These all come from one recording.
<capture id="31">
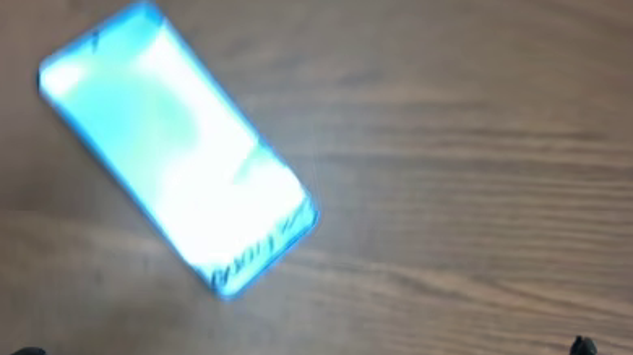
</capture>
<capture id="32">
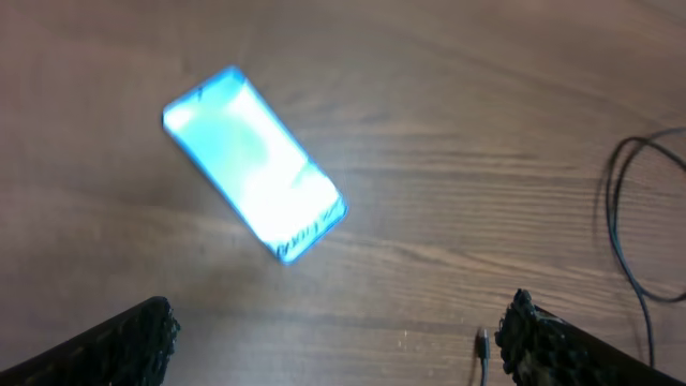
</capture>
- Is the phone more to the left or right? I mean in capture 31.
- Left.
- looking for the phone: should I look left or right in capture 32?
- Left.
